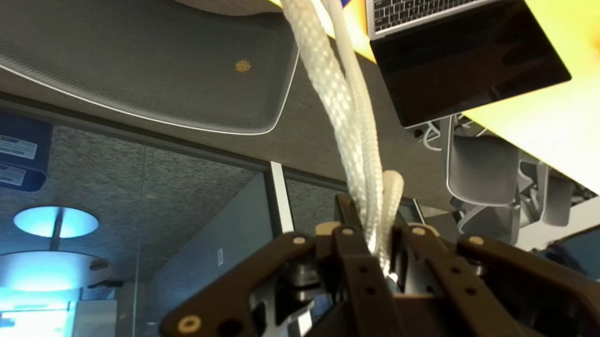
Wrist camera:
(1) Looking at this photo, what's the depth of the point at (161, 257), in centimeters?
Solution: approximately 377.0 cm
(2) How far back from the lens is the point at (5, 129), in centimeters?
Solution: approximately 176.0 cm
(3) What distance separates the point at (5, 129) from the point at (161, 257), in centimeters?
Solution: approximately 232.2 cm
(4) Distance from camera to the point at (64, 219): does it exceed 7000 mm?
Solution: no
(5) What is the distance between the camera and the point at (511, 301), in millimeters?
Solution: approximately 113 mm
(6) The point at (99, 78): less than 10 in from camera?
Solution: no
